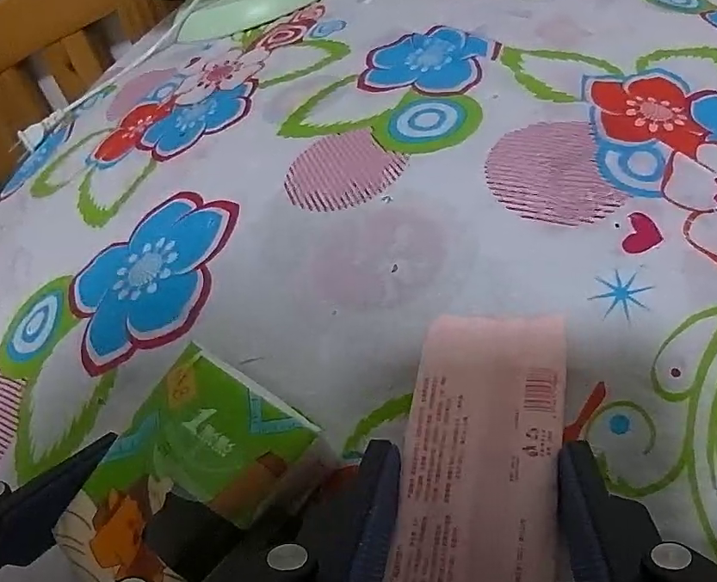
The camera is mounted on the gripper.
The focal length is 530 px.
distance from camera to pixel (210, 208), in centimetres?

22.8 centimetres

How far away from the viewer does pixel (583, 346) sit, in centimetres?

13.9 centimetres

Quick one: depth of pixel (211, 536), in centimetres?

10.7 centimetres

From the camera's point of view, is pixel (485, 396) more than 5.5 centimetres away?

yes

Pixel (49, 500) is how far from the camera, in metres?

0.119 metres

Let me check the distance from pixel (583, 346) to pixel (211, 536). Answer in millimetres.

110 millimetres

